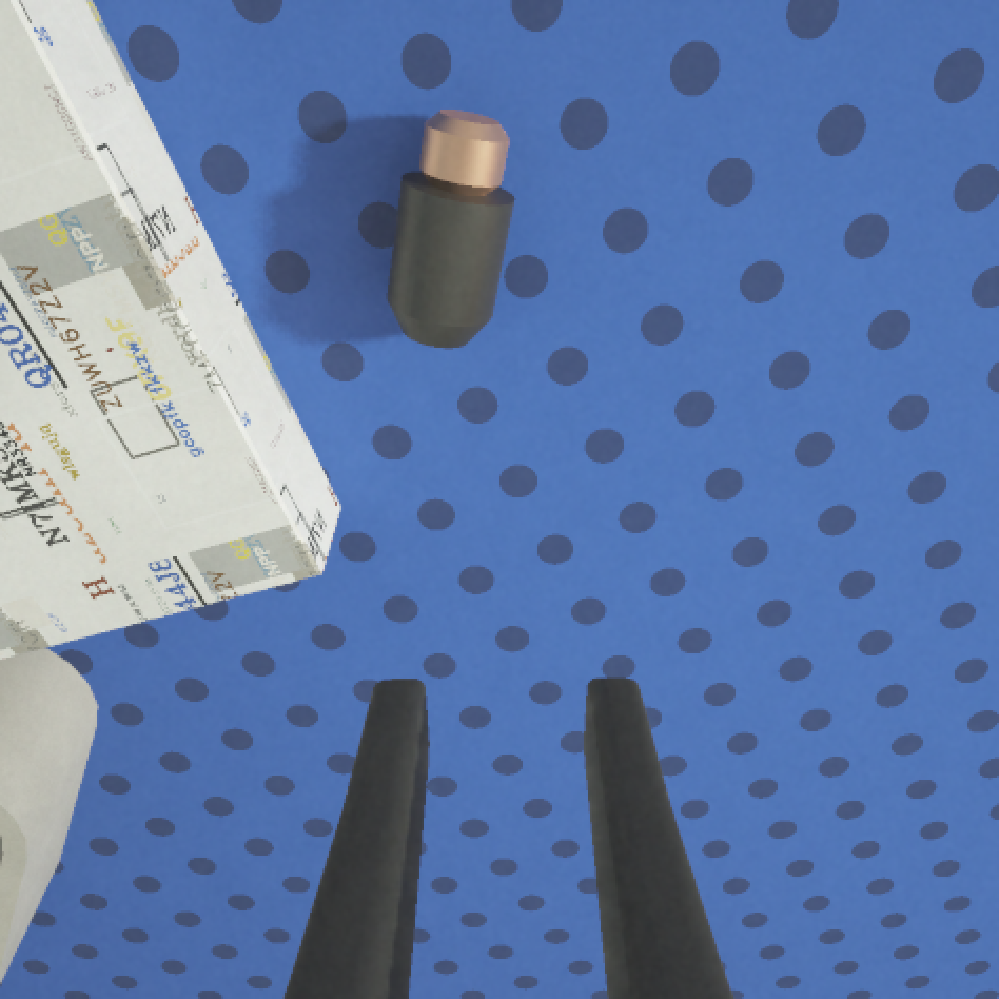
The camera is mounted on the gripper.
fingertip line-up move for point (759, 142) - Right 5.6 cm; up 3.4 cm.
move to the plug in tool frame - Left 1.1 cm; up 2.0 cm; forward 11.5 cm.
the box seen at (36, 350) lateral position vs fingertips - Left 9.7 cm.
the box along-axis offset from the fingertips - 10.7 cm.
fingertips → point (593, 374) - 14.4 cm.
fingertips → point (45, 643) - 18.0 cm.
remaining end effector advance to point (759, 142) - 14.0 cm.
